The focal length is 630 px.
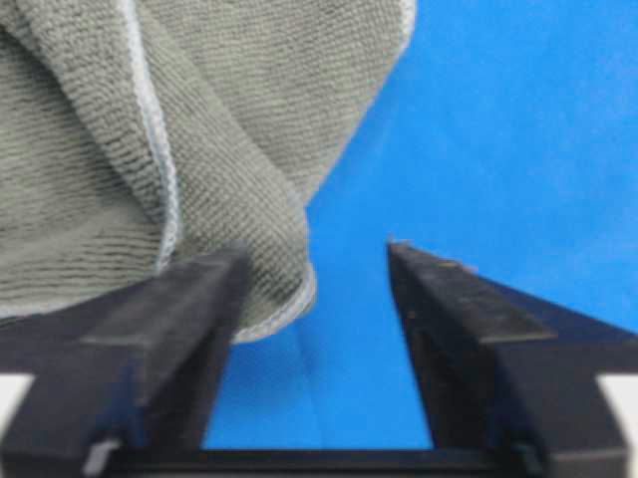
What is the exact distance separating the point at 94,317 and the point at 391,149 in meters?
0.118

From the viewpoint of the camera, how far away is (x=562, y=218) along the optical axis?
0.647 ft

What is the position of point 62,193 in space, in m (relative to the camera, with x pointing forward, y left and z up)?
(0.179, 0.069, 0.012)

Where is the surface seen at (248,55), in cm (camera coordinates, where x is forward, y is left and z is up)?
(17.0, 1.6, 4.8)

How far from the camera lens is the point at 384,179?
7.52 inches

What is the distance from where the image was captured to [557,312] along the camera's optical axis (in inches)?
3.80

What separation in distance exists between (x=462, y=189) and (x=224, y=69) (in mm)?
79

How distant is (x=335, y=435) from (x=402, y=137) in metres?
0.093

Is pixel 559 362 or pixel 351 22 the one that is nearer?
pixel 559 362

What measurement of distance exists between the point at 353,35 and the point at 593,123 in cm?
8.5

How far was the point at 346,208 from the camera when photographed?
0.190m

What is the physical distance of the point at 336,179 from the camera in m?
0.190

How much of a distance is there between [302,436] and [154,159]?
9.4 centimetres

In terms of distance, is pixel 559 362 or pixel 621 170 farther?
pixel 621 170

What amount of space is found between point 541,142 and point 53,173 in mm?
146

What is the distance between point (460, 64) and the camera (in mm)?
192

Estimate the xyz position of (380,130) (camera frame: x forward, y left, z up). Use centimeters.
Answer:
(19.0, -2.2, 3.1)

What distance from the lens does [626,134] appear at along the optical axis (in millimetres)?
198

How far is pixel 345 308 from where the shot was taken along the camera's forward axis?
192mm

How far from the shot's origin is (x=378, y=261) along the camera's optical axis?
192mm
